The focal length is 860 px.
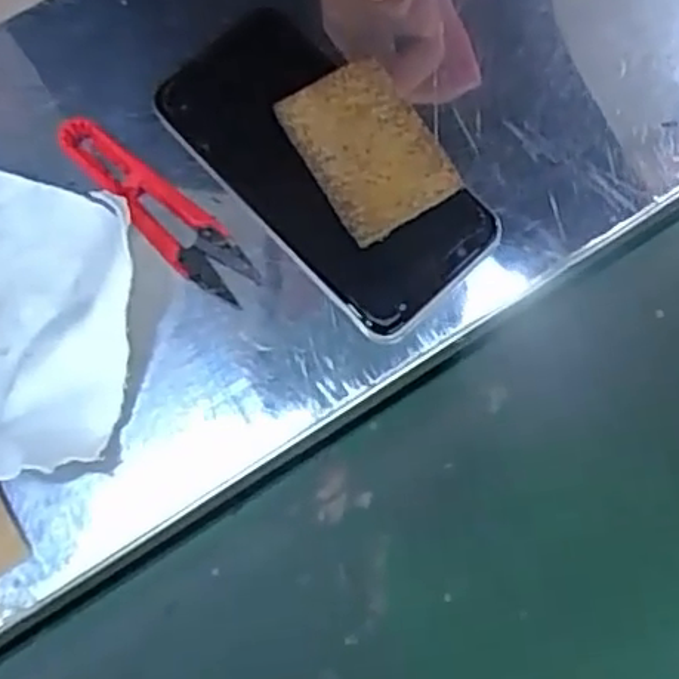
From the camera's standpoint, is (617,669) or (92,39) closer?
(617,669)

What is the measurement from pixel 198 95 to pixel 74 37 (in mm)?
67

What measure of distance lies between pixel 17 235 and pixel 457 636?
24.0cm

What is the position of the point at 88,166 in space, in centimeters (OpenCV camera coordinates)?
(-10.3, -7.2, 36.6)

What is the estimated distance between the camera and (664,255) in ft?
1.202

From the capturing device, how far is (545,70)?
0.361 meters

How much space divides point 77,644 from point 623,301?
26.1 centimetres

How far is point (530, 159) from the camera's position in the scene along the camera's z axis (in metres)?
0.354

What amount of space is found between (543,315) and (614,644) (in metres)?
0.135

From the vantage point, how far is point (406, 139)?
0.342 m

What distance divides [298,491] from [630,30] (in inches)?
9.63

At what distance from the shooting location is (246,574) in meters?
0.362

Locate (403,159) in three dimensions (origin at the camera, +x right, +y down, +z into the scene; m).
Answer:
(0.025, -0.072, 0.340)

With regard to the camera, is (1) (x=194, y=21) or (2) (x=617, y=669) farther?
(1) (x=194, y=21)

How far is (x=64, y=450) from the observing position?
0.327 meters

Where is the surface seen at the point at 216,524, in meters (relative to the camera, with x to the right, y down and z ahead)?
(-0.049, 0.074, 0.365)

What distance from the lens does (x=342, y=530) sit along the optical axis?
0.362 metres

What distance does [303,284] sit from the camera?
0.352 metres

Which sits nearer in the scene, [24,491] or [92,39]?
[24,491]

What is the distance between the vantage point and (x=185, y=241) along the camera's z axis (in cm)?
36.0

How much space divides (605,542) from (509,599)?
4.6 cm
